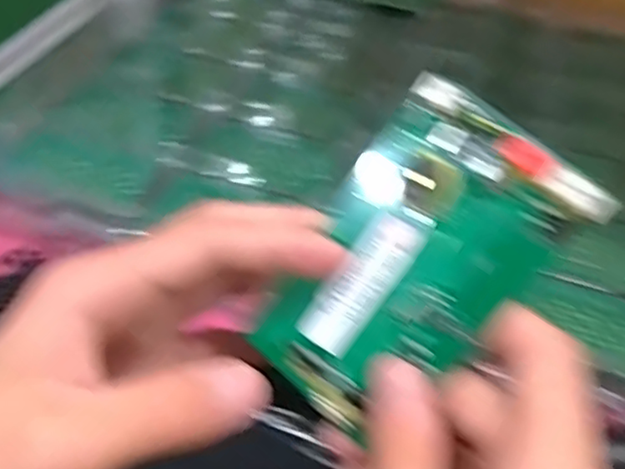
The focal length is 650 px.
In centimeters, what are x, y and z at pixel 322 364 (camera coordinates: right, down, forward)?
(0.3, 4.3, 21.5)

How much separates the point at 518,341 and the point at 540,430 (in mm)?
26

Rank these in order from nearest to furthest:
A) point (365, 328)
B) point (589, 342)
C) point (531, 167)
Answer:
point (531, 167) < point (365, 328) < point (589, 342)

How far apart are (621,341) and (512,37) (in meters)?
0.333

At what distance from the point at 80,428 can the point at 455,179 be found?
125 mm

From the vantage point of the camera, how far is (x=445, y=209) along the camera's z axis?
7.84 inches

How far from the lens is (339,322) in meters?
0.212

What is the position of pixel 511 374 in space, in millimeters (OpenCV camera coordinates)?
(57, 40, 190)

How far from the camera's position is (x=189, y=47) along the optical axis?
2.029 feet

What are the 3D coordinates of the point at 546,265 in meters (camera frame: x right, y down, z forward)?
(0.068, 0.009, 0.192)

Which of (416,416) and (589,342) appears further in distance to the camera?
(589,342)

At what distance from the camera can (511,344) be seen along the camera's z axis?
0.632 ft

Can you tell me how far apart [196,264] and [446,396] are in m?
0.084

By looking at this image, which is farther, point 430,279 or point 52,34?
point 52,34

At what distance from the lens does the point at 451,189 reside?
0.198m

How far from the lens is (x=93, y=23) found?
2.059 ft

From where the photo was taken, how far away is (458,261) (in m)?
0.200

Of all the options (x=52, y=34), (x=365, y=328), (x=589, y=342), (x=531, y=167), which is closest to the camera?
(x=531, y=167)

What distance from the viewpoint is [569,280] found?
1.369 ft

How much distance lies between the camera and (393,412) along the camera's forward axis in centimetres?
19.6

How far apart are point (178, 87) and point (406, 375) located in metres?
0.468

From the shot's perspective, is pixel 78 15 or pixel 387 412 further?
pixel 78 15
